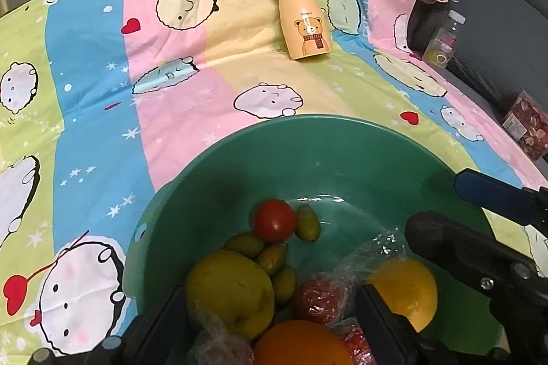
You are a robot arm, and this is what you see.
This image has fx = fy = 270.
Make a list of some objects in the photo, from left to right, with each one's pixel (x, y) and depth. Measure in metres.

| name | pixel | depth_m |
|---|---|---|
| yellow-green round fruit | [227, 285] | 0.140 |
| red cherry tomato | [274, 221] | 0.195 |
| plastic-wrapped red candy | [322, 299] | 0.156 |
| orange fruit | [407, 286] | 0.143 |
| clear plastic bottle | [440, 50] | 0.445 |

